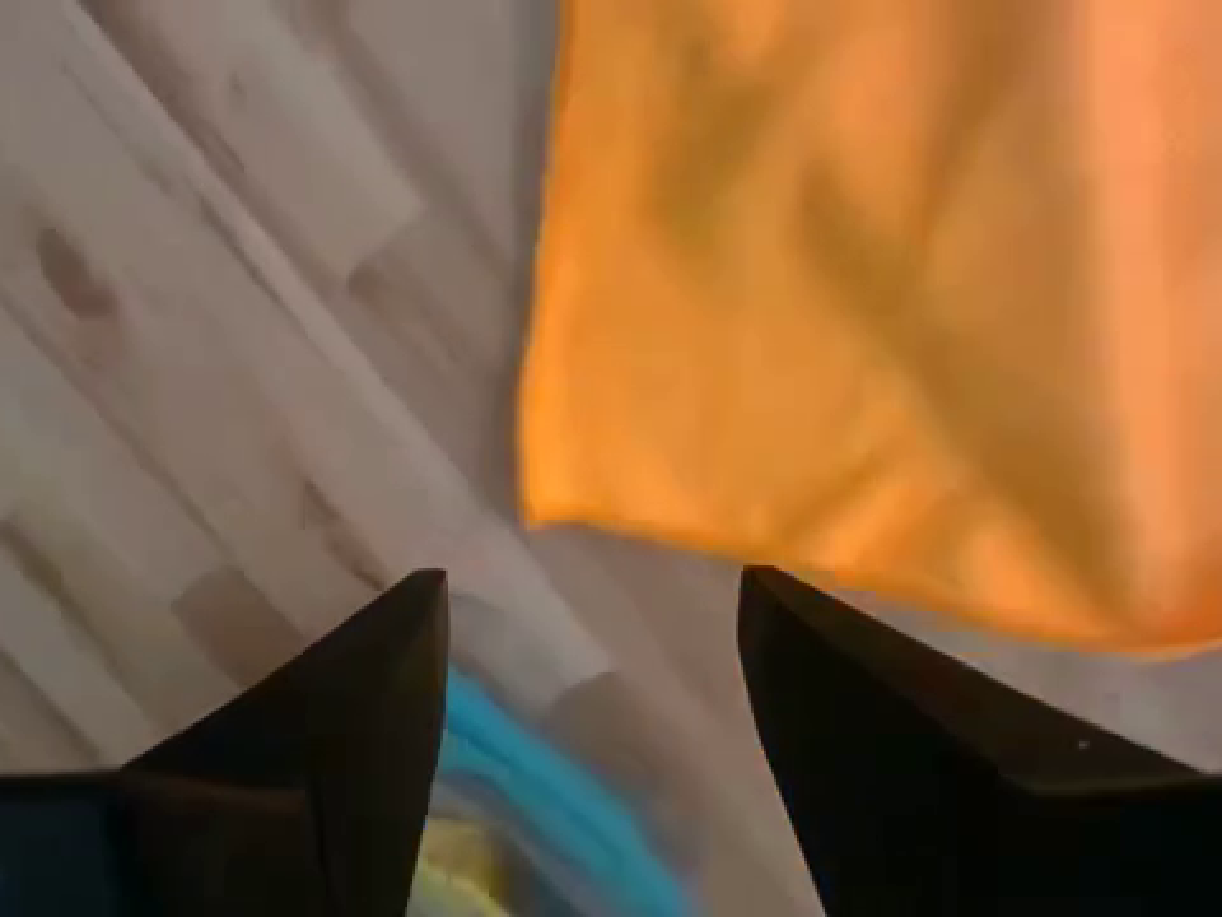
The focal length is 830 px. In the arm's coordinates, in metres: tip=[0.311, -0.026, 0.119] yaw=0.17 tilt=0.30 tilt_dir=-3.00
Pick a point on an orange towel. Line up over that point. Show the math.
Orange towel: at (925, 365)
Where the gripper would land: (705, 375)
Error right in the image ≈ 0.054 m
Error up in the image ≈ 0.007 m
Image right, in the arm's axes = (cos(yaw), sin(yaw)) = (cos(0.17), sin(0.17)) = (0.986, 0.169)
Image up, in the arm's axes = (-sin(yaw), cos(yaw)) = (-0.169, 0.986)
Move = error right × image right + error up × image up = 0.054 × (0.986, 0.169) + 0.007 × (-0.169, 0.986) = (0.052, 0.016) m
Target = tip + move = (0.311, -0.026) + (0.052, 0.016) = (0.363, -0.010) m
Length of the move = √(0.052² + 0.016²) = 0.054 m
Lined up already (within 0.02 m)? 0.054 ≥ 0.02, so no
